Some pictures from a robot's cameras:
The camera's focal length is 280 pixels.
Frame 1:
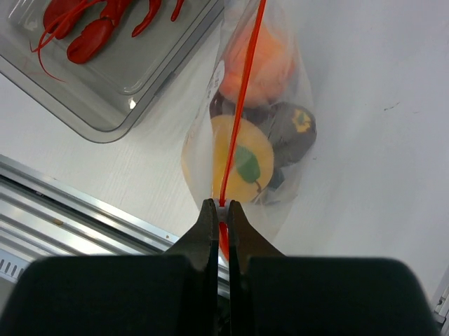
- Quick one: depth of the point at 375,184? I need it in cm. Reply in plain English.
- The point at 375,184 lies at roughly 39.3 cm from the camera.
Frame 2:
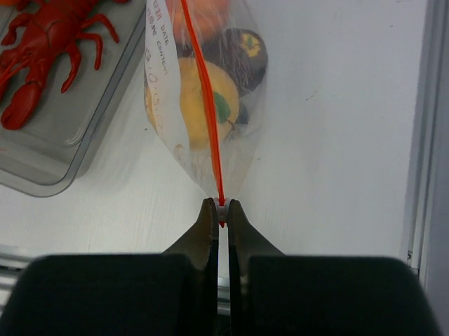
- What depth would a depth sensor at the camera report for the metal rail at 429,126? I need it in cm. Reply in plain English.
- From where the picture was taken, the metal rail at 429,126 is about 44.9 cm away.
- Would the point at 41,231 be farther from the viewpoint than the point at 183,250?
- yes
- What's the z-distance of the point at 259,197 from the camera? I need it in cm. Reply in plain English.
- In this image, the depth of the point at 259,197 is roughly 42.2 cm.
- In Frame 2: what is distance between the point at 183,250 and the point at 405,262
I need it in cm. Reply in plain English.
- The distance of the point at 183,250 from the point at 405,262 is about 47.4 cm.
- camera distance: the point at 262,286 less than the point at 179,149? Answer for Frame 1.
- yes
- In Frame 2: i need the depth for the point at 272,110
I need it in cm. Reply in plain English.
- Seen from the camera, the point at 272,110 lies at a depth of 43.1 cm.
